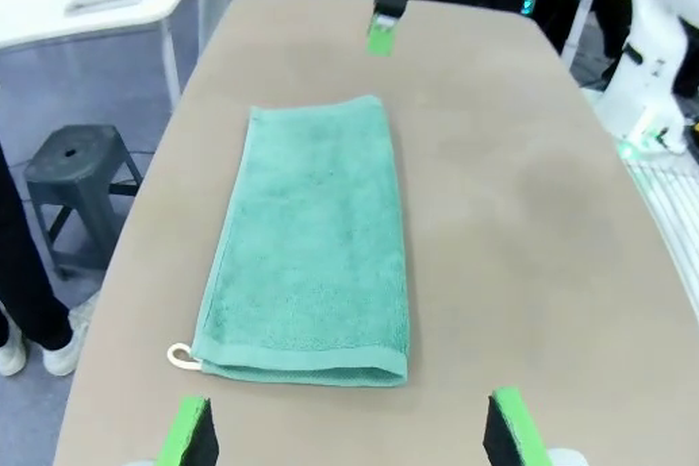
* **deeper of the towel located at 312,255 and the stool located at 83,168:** stool
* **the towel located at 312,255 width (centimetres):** 17.2
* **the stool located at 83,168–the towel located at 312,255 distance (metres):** 1.068
